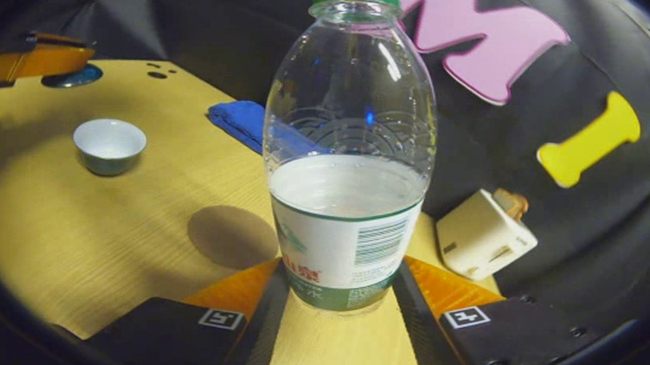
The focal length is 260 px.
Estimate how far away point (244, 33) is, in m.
0.59
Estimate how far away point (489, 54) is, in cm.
46.4
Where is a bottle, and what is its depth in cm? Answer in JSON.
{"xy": [351, 123], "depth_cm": 7.9}
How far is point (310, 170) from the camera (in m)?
0.09
